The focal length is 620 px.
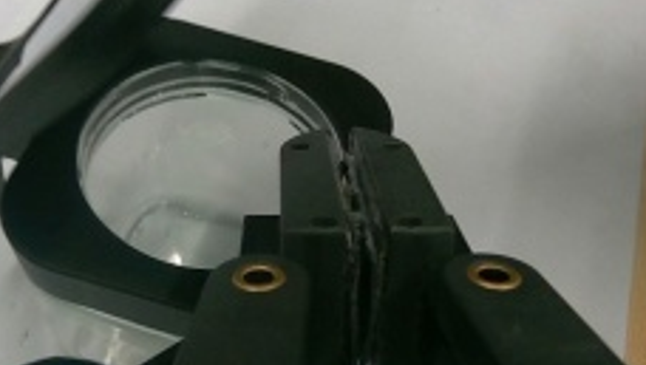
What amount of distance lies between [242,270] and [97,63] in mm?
55

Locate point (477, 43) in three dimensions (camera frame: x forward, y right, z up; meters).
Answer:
(0.299, 0.073, 0.066)

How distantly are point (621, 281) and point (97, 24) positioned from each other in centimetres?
20.8

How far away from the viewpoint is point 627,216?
253 millimetres

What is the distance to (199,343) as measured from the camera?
0.209 ft

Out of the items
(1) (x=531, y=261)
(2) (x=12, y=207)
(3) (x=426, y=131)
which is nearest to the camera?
(2) (x=12, y=207)

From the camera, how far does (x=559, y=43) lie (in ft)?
1.016

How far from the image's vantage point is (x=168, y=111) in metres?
0.153

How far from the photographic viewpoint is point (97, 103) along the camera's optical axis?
135 mm

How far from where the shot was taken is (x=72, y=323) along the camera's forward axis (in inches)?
7.29

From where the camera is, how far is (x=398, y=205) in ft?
0.291

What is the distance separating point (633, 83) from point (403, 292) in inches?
10.48

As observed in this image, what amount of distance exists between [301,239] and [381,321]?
0.63 inches

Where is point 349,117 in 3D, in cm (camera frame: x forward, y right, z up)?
(14.1, 0.6, 1.5)

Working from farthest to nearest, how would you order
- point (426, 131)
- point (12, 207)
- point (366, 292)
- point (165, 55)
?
1. point (426, 131)
2. point (165, 55)
3. point (12, 207)
4. point (366, 292)

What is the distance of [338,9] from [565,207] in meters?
0.137

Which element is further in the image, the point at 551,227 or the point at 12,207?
the point at 551,227

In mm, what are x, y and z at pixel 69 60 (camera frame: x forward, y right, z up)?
(110, -46, 22)

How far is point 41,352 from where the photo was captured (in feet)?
0.586

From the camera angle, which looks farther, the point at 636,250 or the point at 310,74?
the point at 636,250

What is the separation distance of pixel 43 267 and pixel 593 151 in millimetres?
234

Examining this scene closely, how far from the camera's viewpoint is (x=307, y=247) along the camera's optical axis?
0.083 meters

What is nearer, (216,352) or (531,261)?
(216,352)
